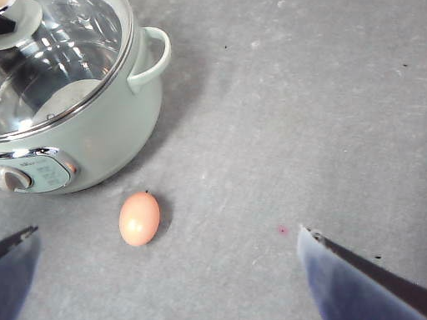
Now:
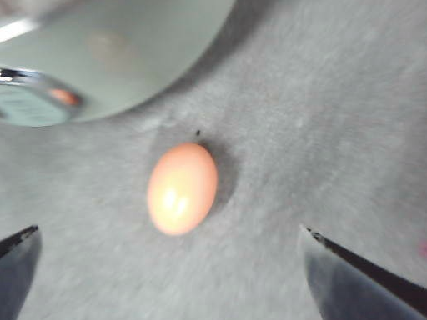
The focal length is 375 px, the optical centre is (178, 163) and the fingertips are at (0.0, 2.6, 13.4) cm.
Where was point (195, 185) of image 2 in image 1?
[147, 211]
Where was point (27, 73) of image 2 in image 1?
[53, 149]
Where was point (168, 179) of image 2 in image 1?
[130, 213]
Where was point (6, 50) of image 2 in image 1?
[38, 137]
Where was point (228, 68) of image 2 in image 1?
[159, 155]
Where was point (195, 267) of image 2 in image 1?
[153, 270]
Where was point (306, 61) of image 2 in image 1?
[201, 145]
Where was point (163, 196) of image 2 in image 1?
[127, 224]
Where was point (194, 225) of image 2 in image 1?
[149, 240]
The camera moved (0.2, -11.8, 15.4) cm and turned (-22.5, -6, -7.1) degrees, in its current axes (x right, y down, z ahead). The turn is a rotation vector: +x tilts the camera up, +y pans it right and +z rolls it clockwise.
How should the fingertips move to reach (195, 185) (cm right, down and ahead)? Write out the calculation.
Match in image 1: (147, 211)
Lens distortion: small
Corrected for the turn = (147, 211) rotated by (22.5, 6, 7.1) degrees = (190, 60)
Shift in y = 60 - 185 = -125 px
Pixels from centre = 60 - 163 = -103 px
Depth = (focal length * move down - pixels from centre * move ahead) / shift = (375 * (-11.8) - (-103) * 15.4) / (-125) = (-4425 - (-1586.2)) / (-125) = -2838.8 / (-125) = 22.7 cm
Right of the camera = (x - centre x) * depth / focal length = (195 - 178) * 22.7 / 375 = 1.0 cm
Down from the camera = (y - centre y) * depth / focal length = (185 - 163) * 22.7 / 375 = 1.3 cm
Offset = (right, down, depth) - fingertips = (1.0, 1.3, 22.7) - (0.0, 2.6, 13.4) = (1.0, -1.3, 9.3) cm
Between the fingers? no
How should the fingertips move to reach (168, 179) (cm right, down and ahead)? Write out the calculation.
Match in image 1: (130, 213)
Lens distortion: small
Corrected for the turn = (130, 213) rotated by (22.5, 6, 7.1) degrees = (173, 60)
Shift in y = 60 - 179 = -119 px
Pixels from centre = 60 - 163 = -103 px
Depth = (focal length * move down - pixels from centre * move ahead) / shift = (375 * (-11.8) - (-103) * 15.4) / (-119) = (-4425 - (-1586.2)) / (-119) = -2838.8 / (-119) = 23.9 cm
Right of the camera = (x - centre x) * depth / focal length = (168 - 178) * 23.9 / 375 = -0.6 cm
Down from the camera = (y - centre y) * depth / focal length = (179 - 163) * 23.9 / 375 = 1.0 cm
Offset = (right, down, depth) - fingertips = (-0.6, 1.0, 23.9) - (0.0, 2.6, 13.4) = (-0.6, -1.6, 10.5) cm
Between the fingers? no
